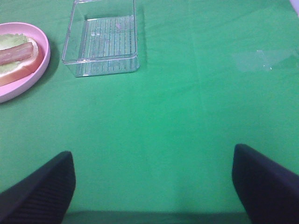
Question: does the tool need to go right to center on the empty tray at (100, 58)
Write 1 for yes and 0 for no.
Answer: 0

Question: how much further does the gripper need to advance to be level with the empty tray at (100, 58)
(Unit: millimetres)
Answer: 306mm

